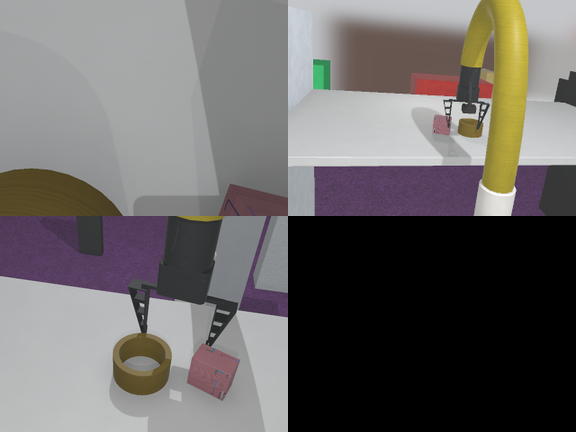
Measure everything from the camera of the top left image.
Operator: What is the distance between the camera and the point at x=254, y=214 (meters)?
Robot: 0.107
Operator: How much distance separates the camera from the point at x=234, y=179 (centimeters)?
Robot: 12.9
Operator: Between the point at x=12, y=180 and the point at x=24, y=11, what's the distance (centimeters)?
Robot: 7.0
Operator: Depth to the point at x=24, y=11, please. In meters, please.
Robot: 0.105
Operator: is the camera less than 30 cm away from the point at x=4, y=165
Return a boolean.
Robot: true
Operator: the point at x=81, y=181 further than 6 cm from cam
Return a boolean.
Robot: true
